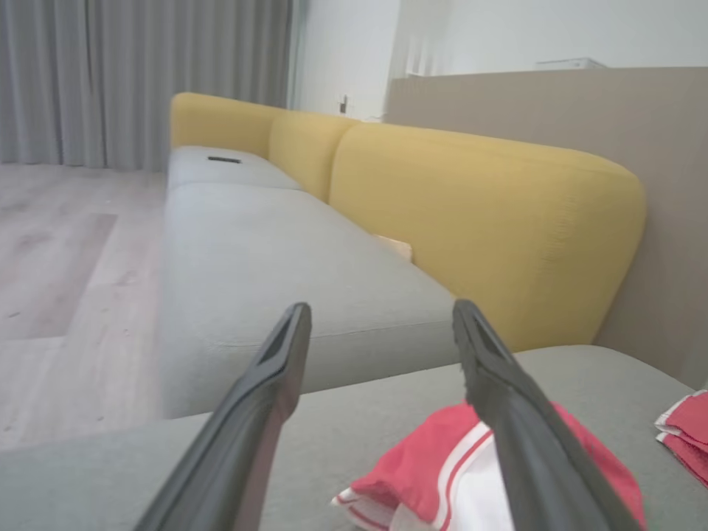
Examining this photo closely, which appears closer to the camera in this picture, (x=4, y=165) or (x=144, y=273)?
(x=144, y=273)

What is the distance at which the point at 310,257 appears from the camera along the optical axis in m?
0.771

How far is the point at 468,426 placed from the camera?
0.285 meters

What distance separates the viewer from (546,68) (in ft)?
3.438

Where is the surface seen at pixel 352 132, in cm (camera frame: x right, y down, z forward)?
(-0.5, -53.6, 147.9)

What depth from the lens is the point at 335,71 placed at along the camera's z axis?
234.4 cm

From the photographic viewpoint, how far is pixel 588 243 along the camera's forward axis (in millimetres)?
658

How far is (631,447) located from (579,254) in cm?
40.4

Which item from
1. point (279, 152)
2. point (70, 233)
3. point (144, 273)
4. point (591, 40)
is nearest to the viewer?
point (591, 40)

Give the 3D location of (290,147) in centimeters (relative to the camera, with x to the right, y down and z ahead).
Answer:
(-35.1, -66.1, 208.5)

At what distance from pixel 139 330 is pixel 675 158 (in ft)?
4.575

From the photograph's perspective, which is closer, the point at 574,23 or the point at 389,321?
the point at 389,321

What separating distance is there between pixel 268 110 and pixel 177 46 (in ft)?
3.656

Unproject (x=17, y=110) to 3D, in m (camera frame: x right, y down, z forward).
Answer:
(-2.451, -1.133, 2.708)

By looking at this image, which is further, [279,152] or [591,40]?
[279,152]

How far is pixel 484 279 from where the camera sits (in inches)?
30.24

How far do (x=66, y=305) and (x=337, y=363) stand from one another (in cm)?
101.4

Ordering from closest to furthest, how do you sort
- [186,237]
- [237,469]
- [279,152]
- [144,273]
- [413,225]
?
1. [237,469]
2. [186,237]
3. [413,225]
4. [144,273]
5. [279,152]

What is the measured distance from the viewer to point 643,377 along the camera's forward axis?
51.3 cm

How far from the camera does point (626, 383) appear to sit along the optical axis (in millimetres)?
482

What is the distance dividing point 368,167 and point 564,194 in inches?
29.98

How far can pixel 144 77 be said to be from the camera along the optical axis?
117.29 inches

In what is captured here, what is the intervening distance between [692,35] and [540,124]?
1.463 ft
